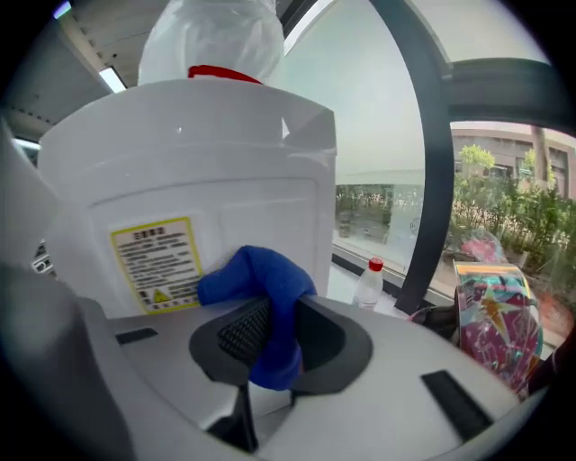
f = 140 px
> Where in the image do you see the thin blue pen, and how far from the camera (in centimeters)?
No thin blue pen visible.
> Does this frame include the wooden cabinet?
Nope.
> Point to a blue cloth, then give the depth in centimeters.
283,286, 9.7 cm
